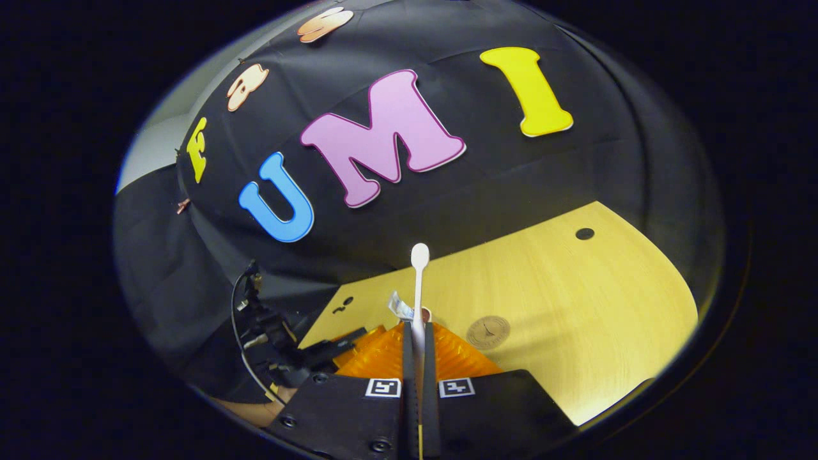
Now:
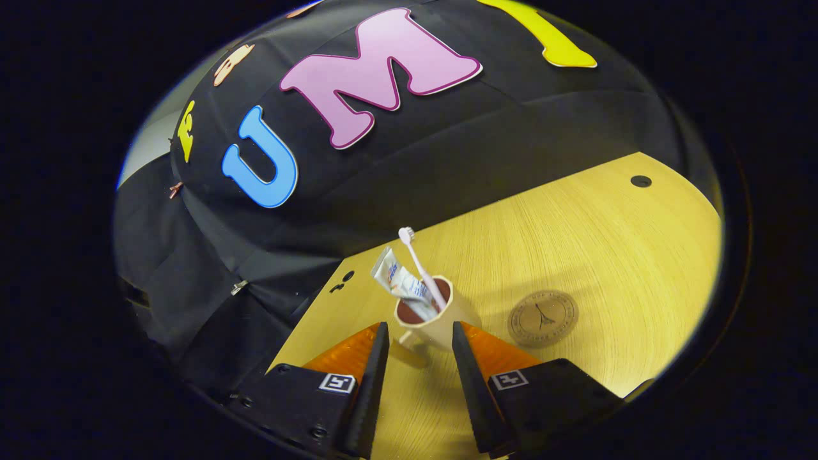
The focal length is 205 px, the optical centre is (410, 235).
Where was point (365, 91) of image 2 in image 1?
[374, 162]
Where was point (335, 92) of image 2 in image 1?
[349, 158]
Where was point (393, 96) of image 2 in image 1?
[396, 170]
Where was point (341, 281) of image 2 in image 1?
[342, 304]
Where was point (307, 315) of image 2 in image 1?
[312, 332]
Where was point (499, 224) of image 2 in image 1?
[467, 268]
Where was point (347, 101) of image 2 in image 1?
[359, 169]
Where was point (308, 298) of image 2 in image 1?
[308, 317]
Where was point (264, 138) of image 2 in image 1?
[284, 184]
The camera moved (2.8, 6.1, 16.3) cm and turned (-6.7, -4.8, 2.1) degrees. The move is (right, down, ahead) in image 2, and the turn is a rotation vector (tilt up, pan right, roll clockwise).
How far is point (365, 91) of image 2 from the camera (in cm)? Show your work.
Same point in image 1: (374, 162)
Lens distortion: too large to triangulate
Depth by eye ≈ 30.1 cm
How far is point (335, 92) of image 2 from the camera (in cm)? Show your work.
Same point in image 1: (349, 158)
Lens distortion: too large to triangulate
Depth by eye ≈ 29.9 cm
